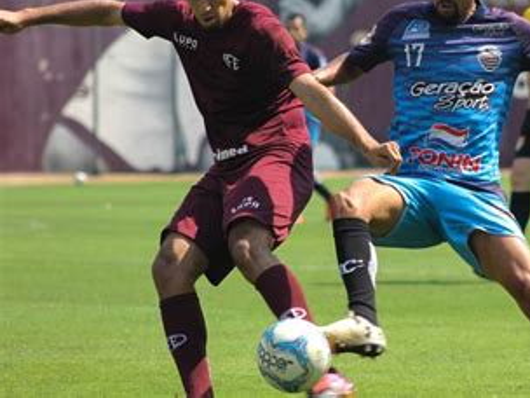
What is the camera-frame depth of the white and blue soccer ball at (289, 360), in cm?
1446.9
